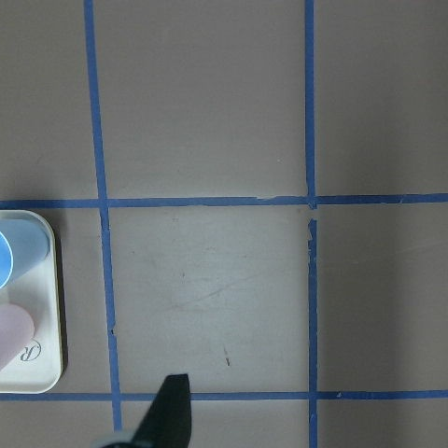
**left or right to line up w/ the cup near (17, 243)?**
left

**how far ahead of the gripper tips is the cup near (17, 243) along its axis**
about 0.282 m

